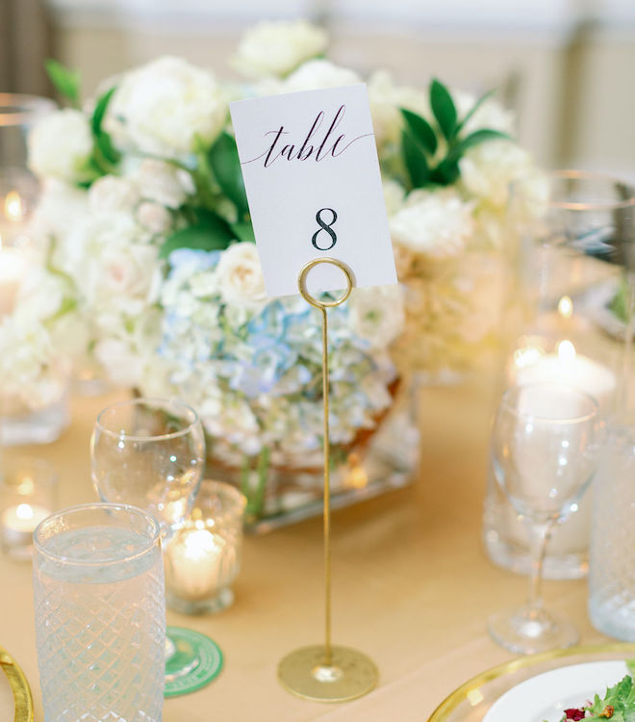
### Would the mercury glass votive located at column 206, row 552 go between two walls 0.04 m apart?
No.

### What's the biggest dimension of the mercury glass votive located at column 206, row 552? Give it in meters.
0.096 m.

### From this photo, how wide is the table number card located at column 315, row 187? Give it in meters.
I'd estimate 0.081 m.

### will need to grip the clear stemware located at column 152, row 473, how wide is it
Give it in meters.
I'd estimate 0.074 m.

### Give me the longest visible dimension of the clear stemware located at column 152, row 473. Give it in meters.
I'd guess 0.180 m.

### Length of the gold card holder stand located at column 328, row 657 (longest side)? Give it in meters.
It comes to about 0.293 m.

